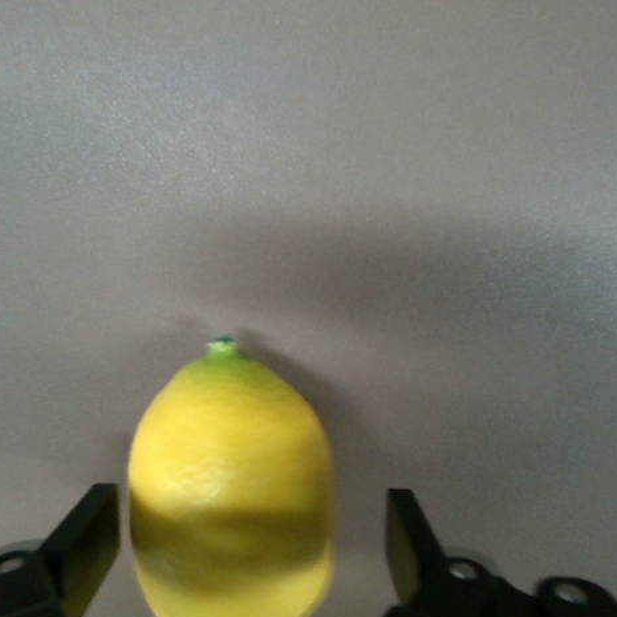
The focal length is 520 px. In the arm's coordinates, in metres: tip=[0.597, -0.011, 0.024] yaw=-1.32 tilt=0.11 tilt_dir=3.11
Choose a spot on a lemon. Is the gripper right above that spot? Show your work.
Lemon: at (230, 499)
Spot straight below the gripper: (253, 518)
Offset right in the picture ≈ -0.002 m
Offset up in the picture ≈ 0.024 m
Picture right, in the arm's axes = (cos(yaw), sin(yaw)) = (cos(-1.32), sin(-1.32)) = (0.248, -0.969)
Picture up, in the arm's axes = (-sin(yaw), cos(yaw)) = (0.969, 0.248)
Move = offset right × picture right + offset up × picture up = -0.002 × (0.248, -0.969) + 0.024 × (0.969, 0.248) = (0.023, 0.008) m
Target = tip + move = (0.597, -0.011) + (0.023, 0.008) = (0.620, -0.003) m
Length of the move = √(0.023² + 0.008²) = 0.024 m
Lined up (within 0.02 m)? 0.024 ≥ 0.02, so no
